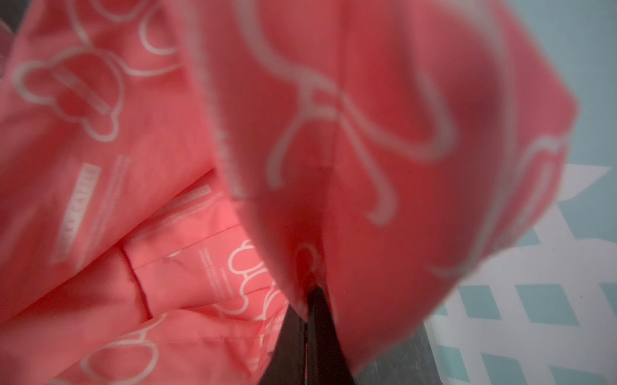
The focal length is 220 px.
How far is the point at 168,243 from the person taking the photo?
0.128 meters

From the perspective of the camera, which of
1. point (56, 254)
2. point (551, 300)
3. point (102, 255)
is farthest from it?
point (551, 300)

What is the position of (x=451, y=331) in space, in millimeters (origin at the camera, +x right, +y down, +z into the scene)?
(173, 157, 252)

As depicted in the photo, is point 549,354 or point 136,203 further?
point 549,354

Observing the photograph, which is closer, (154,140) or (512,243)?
(154,140)

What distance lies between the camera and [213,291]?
13.0 cm

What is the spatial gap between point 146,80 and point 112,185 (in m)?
0.047

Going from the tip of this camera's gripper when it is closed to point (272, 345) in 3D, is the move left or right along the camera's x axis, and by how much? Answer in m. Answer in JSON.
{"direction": "left", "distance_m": 0.019}

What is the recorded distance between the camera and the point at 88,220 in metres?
0.090

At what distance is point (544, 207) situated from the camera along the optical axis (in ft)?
0.654

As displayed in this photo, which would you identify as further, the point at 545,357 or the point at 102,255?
the point at 545,357

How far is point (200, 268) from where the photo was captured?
13.1 cm

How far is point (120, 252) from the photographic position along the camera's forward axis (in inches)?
4.56

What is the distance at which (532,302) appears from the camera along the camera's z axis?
203 millimetres

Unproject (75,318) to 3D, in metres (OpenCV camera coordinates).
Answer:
(-0.105, 0.056, 0.099)

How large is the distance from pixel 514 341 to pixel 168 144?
0.333 metres

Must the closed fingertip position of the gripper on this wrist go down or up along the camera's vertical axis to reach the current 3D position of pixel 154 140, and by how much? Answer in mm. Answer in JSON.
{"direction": "up", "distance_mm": 71}

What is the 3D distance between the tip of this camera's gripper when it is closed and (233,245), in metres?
0.068

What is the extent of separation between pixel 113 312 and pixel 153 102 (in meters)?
0.098

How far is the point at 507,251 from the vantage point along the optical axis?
0.217 m

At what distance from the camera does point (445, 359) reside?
0.253 meters

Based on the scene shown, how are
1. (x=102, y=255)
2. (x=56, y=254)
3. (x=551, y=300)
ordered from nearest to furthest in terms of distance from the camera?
1. (x=56, y=254)
2. (x=102, y=255)
3. (x=551, y=300)

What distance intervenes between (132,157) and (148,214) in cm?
2.9

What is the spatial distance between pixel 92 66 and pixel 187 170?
0.177 feet

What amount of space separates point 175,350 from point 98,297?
1.78 inches

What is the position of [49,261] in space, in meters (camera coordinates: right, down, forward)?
(-0.099, 0.027, 0.083)

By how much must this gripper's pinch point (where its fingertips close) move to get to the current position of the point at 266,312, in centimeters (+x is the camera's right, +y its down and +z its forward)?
(-2.4, 2.2, 3.9)
